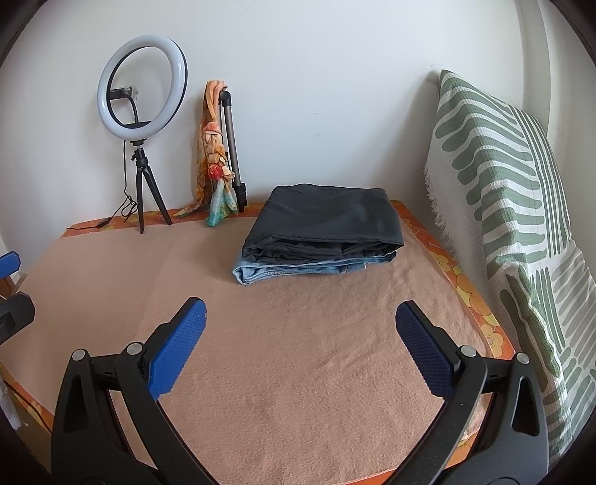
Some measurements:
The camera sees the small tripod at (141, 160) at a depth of 43 centimeters.
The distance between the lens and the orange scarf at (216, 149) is 43 centimeters.
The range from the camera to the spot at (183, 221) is 53 centimeters.
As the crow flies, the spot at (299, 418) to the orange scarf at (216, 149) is 47 centimeters.
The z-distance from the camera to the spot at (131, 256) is 41 centimeters.
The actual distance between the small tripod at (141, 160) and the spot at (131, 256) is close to 22 centimeters.
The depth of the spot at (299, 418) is 19 centimeters.
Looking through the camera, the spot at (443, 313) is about 30 centimeters away.
